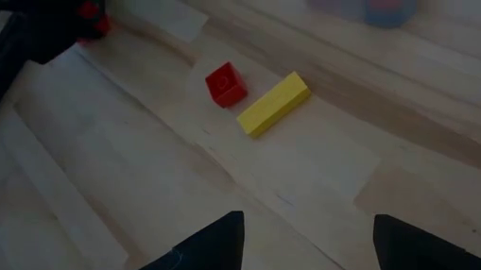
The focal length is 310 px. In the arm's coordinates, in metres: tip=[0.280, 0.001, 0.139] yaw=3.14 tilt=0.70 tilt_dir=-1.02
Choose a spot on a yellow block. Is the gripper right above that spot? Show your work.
Yellow block: pixel (290, 92)
Spot straight below the gripper: (375, 233)
Error right in the image ≈ -0.067 m
Error up in the image ≈ 0.128 m
Image right, in the arm's axes = (cos(yaw), sin(yaw)) = (cos(3.14), sin(3.14)) = (-1.000, 0.002)
Image up, in the arm's axes = (-sin(yaw), cos(yaw)) = (-0.002, -1.000)
Move = error right × image right + error up × image up = -0.067 × (-1.000, 0.002) + 0.128 × (-0.002, -1.000) = (0.067, -0.128) m
New position = tip + move = (0.280, 0.001) + (0.067, -0.128) = (0.347, -0.127) m
Distance to move = √(0.067² + (-0.128)²) = 0.144 m
Lined up (within 0.02 m)? 0.144 ≥ 0.02, so no
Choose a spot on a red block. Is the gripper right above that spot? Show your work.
Red block: pixel (227, 87)
Spot straight below the gripper: (375, 233)
Error right in the image ≈ -0.132 m
Error up in the image ≈ 0.144 m
Image right, in the arm's axes = (cos(yaw), sin(yaw)) = (cos(3.14), sin(3.14)) = (-1.000, 0.002)
Image up, in the arm's axes = (-sin(yaw), cos(yaw)) = (-0.002, -1.000)
Move = error right × image right + error up × image up = -0.132 × (-1.000, 0.002) + 0.144 × (-0.002, -1.000) = (0.132, -0.144) m
New position = tip + move = (0.280, 0.001) + (0.132, -0.144) = (0.412, -0.143) m
Distance to move = √(0.132² + (-0.144)²) = 0.195 m
Lined up (within 0.02 m)? 0.195 ≥ 0.02, so no
